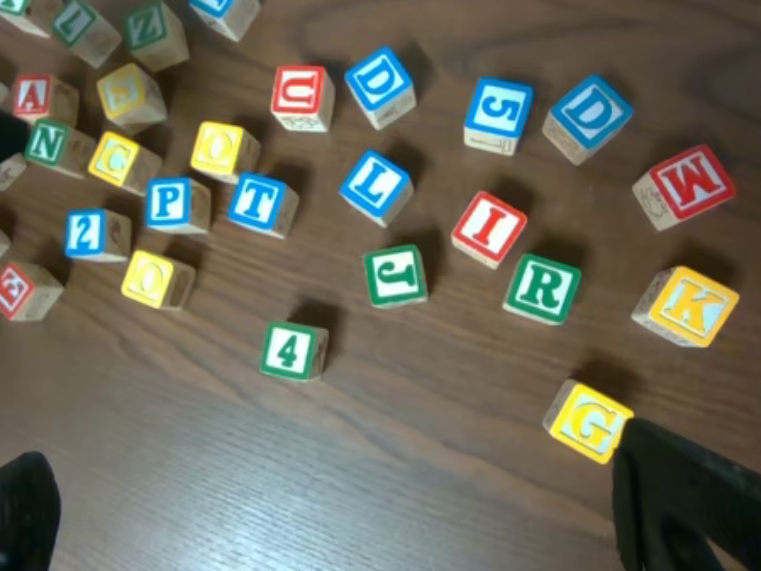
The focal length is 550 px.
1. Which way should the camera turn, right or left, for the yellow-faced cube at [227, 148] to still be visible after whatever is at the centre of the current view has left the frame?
Left
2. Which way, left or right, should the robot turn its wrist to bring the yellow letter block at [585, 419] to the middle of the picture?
Right
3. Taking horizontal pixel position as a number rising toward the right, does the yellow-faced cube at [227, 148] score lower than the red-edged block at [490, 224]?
Yes
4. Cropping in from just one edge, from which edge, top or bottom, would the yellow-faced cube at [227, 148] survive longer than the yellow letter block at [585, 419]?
Bottom
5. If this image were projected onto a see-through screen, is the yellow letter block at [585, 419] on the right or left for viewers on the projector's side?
Right
